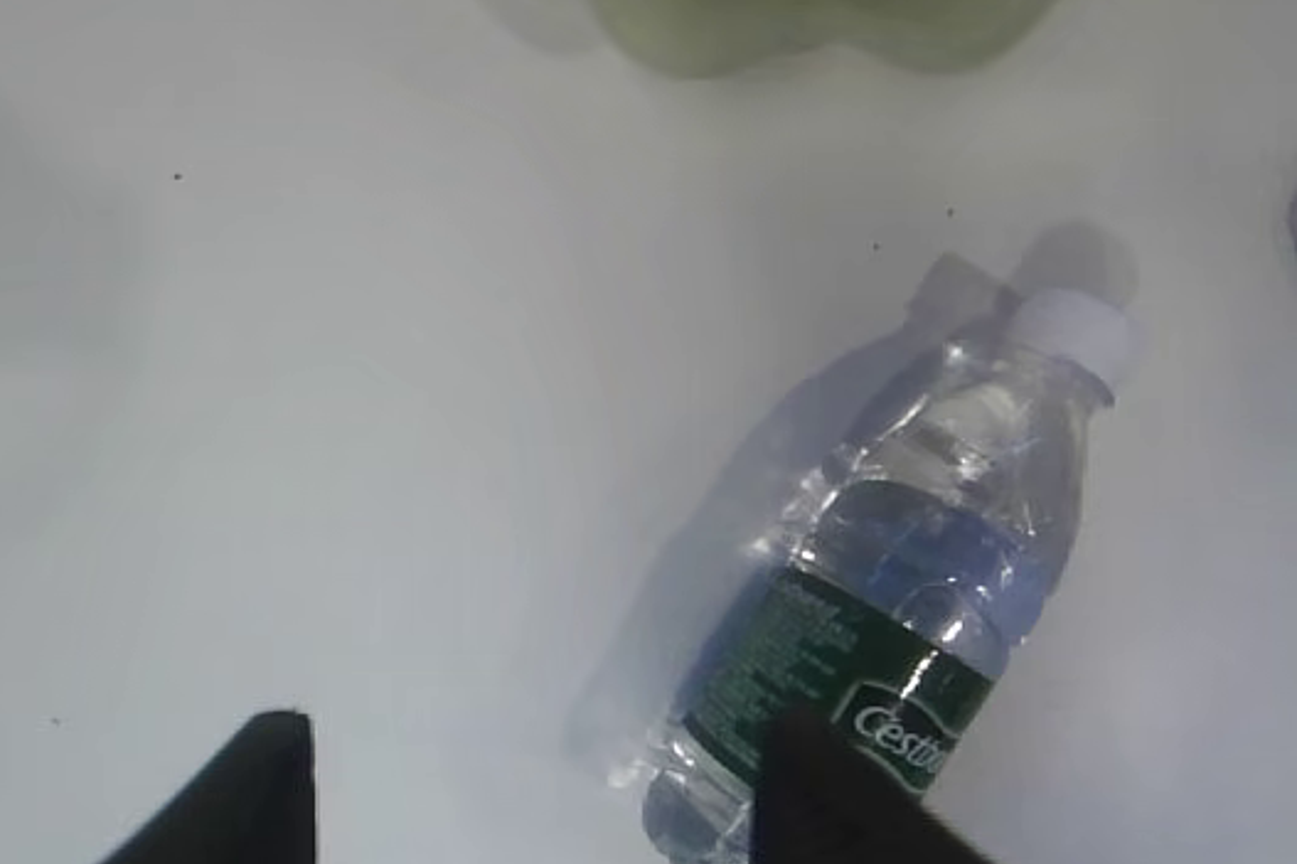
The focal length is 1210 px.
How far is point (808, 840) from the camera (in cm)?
10.1
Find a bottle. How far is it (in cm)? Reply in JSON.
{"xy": [916, 552], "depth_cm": 29.6}
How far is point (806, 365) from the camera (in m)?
0.346
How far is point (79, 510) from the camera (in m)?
0.356
